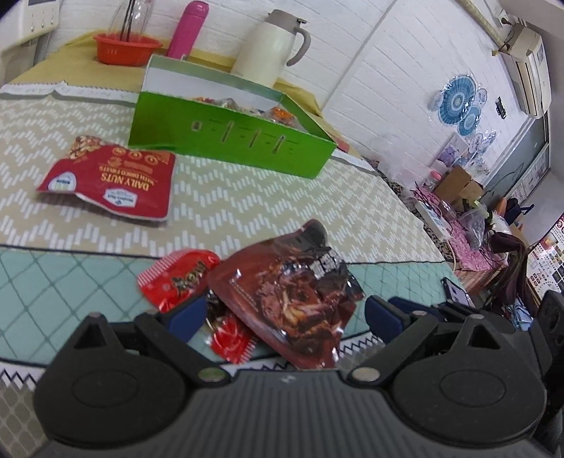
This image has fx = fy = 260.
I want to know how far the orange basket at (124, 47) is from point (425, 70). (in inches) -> 43.5
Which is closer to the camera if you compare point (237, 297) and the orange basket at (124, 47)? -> point (237, 297)
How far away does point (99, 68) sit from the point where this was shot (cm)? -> 35.3
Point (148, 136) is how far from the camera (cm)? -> 24.5
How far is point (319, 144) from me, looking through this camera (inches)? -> 13.9
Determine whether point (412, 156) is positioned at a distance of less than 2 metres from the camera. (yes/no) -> Yes.
